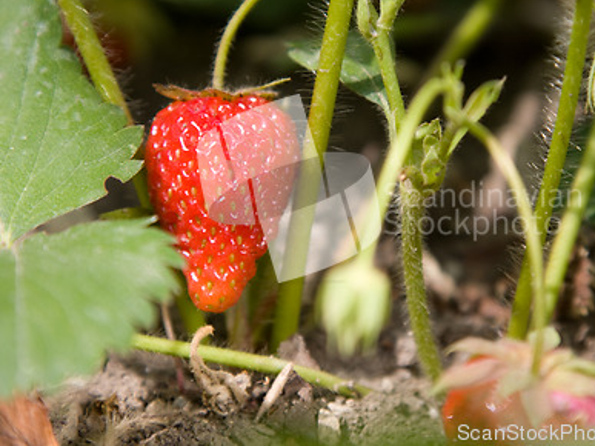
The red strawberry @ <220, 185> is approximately 26 millimeters in width.
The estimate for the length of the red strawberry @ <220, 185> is 40 millimeters.
